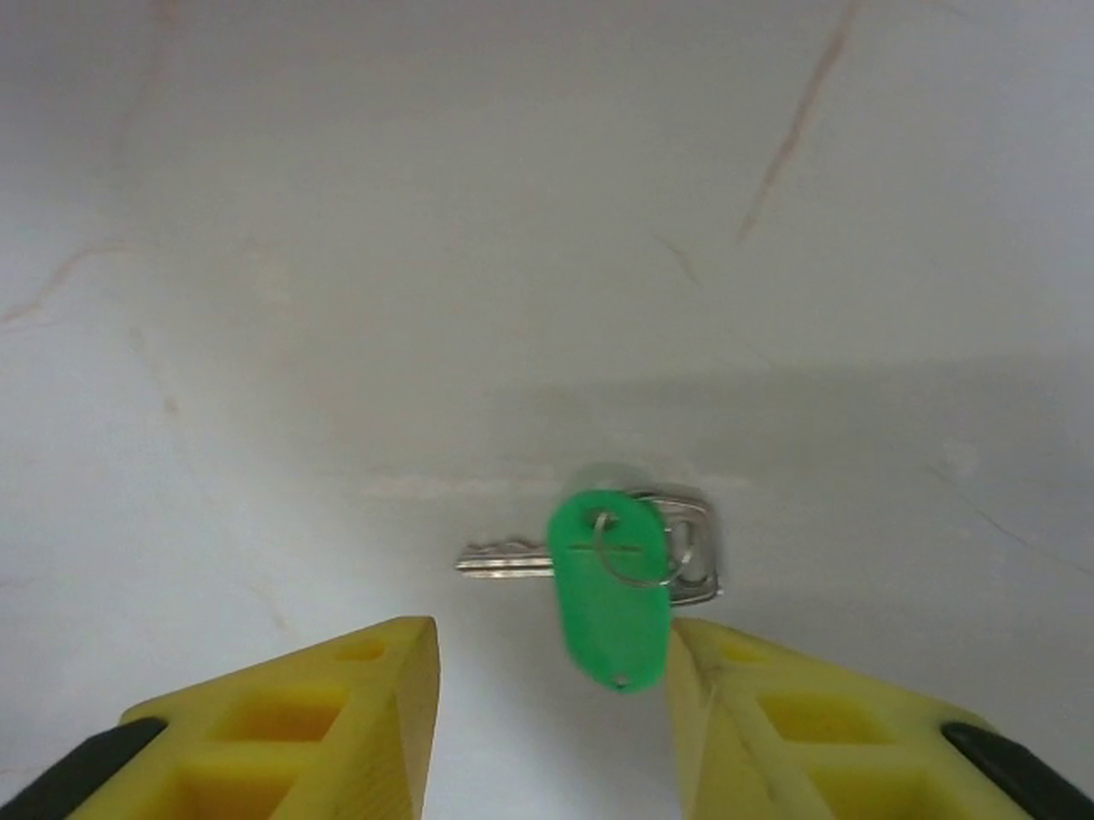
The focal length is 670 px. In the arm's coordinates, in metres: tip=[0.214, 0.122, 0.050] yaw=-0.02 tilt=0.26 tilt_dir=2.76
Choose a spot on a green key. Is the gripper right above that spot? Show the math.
Green key: pixel (607, 590)
Going straight down, the gripper lands at: (597, 528)
Offset right in the image ≈ 0.002 m
Offset up in the image ≈ -0.014 m
Image right, in the arm's axes = (cos(yaw), sin(yaw)) = (cos(-0.02), sin(-0.02)) = (1.000, -0.020)
Image up, in the arm's axes = (-sin(yaw), cos(yaw)) = (0.020, 1.000)
Move = offset right × image right + offset up × image up = 0.002 × (1.000, -0.020) + (-0.014) × (0.020, 1.000) = (0.002, -0.014) m
New position = tip + move = (0.214, 0.122) + (0.002, -0.014) = (0.216, 0.108) m
Length of the move = √(0.002² + (-0.014)²) = 0.014 m
Lined up (within 0.02 m)? 0.014 < 0.02, so yes
